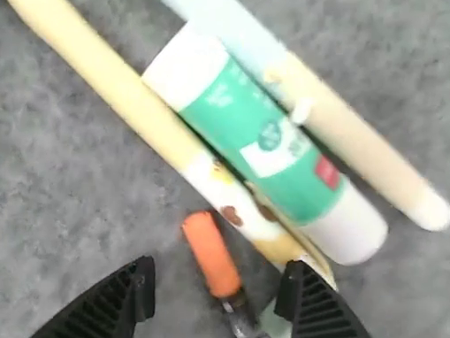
> how long the slim orange-tipped pen in real life
Tell me briefly.
around 0.029 meters
> How much is the width of the slim orange-tipped pen? Tell me briefly.
That'd be about 0.010 meters.
> Measure the slim orange-tipped pen at x=211, y=253 to the cylindrical glue stick at x=261, y=142, straight line. Tell me briefly.
The distance is about 0.037 meters.
